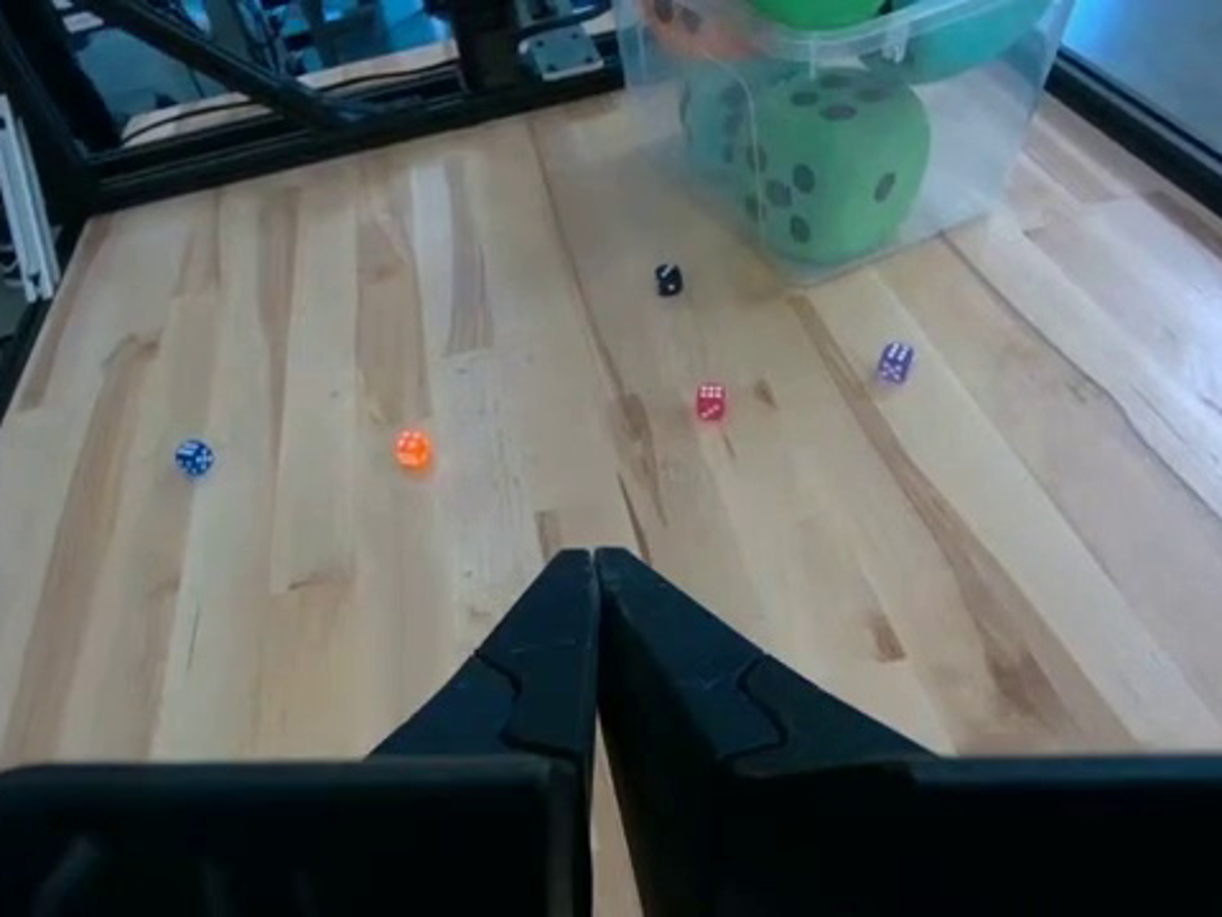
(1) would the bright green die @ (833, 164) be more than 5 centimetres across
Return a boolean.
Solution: true
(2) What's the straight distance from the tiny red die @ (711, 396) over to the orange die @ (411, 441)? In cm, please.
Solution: 15.7
